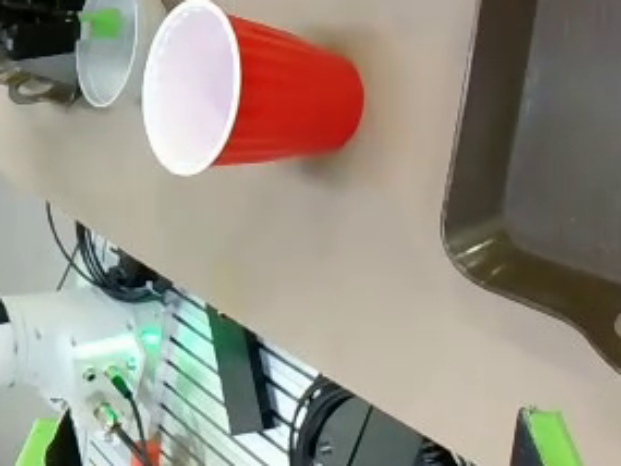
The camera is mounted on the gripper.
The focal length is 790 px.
**Can I get the width of the cup at pixel [238, 92]? Use a full sentence.**
From the image, the width of the cup at pixel [238, 92] is estimated at 8.0 cm.

**Check the length of the cup at pixel [238, 92]. Use a full sentence.**
The overall length of the cup at pixel [238, 92] works out to 12.6 cm.

**How far back from the lens is the cup at pixel [238, 92]? Use a full sentence.**
The picture puts the cup at pixel [238, 92] at a depth of 39.8 cm.

